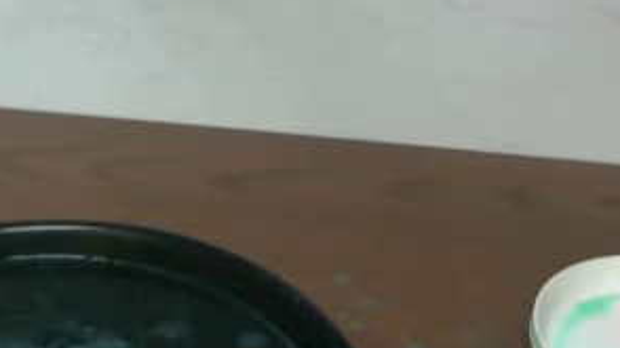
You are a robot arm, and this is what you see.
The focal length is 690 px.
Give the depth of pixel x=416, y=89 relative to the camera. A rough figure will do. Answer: approx. 23 in
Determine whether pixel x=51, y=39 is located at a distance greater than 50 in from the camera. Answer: no
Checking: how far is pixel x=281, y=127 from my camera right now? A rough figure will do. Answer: approx. 24 in
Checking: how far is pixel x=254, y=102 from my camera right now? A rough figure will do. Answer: approx. 24 in
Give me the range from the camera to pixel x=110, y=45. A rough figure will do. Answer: approx. 24 in
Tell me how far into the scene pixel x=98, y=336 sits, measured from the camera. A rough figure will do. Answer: approx. 14 in
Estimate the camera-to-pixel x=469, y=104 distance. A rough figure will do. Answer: approx. 23 in
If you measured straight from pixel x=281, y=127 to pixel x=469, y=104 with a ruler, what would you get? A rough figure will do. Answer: approx. 6 in
